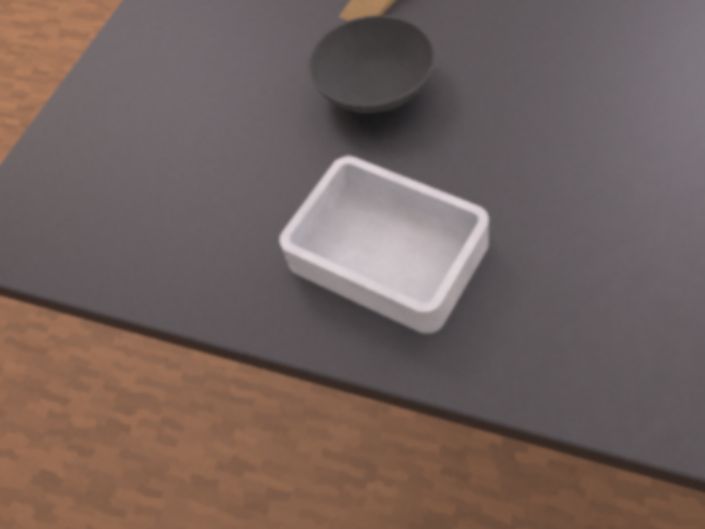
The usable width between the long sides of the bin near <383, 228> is 4.3 inches.
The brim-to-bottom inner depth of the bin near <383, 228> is 1.3 inches.
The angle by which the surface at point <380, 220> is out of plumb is 90 degrees.
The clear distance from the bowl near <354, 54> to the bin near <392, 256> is 2.8 inches.
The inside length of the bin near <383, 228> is 6.2 inches.
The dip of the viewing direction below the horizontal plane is 57 degrees.
